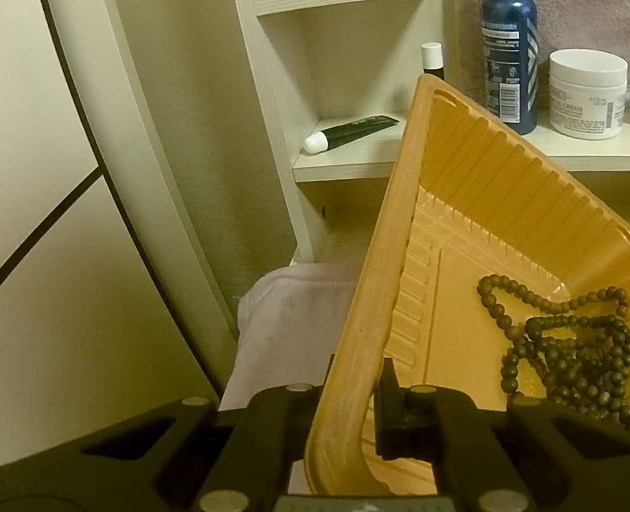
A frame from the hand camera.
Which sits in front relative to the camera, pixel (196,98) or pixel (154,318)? Of pixel (196,98) and pixel (154,318), the camera is closer to pixel (196,98).
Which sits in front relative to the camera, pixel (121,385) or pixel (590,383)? Of pixel (121,385) and pixel (590,383), the camera is closer to pixel (590,383).
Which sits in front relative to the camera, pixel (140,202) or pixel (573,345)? Of pixel (140,202) and pixel (573,345), the camera is closer to pixel (573,345).
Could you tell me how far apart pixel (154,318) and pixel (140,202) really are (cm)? Straight-line distance, pixel (154,318) to pixel (140,202): 14.5 centimeters.
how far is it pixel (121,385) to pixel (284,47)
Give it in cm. The direct distance between pixel (121,385) and pixel (284,47) works out to 38.9 centimeters.
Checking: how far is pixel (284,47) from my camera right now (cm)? From the lens, pixel (284,47) is about 34.4 centimeters away.
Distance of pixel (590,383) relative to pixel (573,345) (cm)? The vector from pixel (573,345) to pixel (590,383) has a length of 3.3 centimeters.
